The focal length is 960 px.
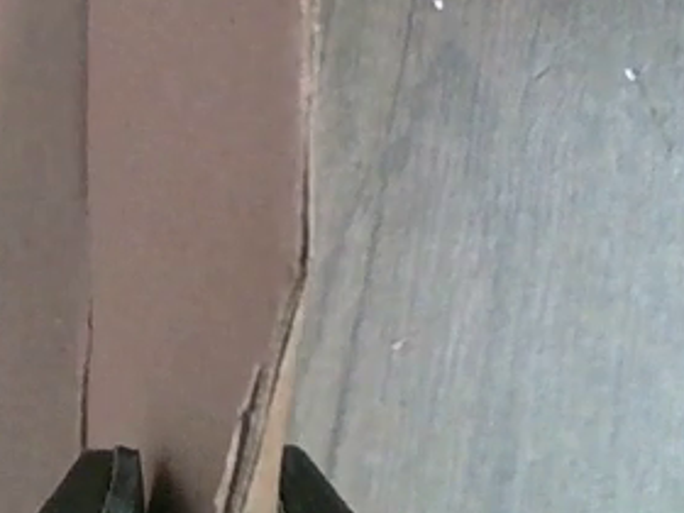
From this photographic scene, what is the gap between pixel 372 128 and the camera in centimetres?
23.7

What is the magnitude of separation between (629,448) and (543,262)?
1.85 inches

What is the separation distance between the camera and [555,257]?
241 mm

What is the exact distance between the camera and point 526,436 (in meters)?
0.240

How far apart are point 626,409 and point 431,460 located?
47 mm

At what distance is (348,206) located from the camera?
236mm

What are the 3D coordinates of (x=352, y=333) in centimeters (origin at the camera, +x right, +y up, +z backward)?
(0.2, -1.8, -23.6)

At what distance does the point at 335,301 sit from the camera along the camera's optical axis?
236mm

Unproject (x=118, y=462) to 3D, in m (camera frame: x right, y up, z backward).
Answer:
(-0.021, -0.019, -0.088)

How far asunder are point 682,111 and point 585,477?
9.1 cm

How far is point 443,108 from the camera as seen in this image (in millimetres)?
239

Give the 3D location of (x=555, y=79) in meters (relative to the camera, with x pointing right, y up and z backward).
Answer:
(0.052, 0.044, -0.242)

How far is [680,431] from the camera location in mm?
243

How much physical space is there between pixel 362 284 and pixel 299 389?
0.096 feet

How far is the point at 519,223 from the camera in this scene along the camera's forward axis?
24.0cm

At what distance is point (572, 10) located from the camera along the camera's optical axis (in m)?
0.243
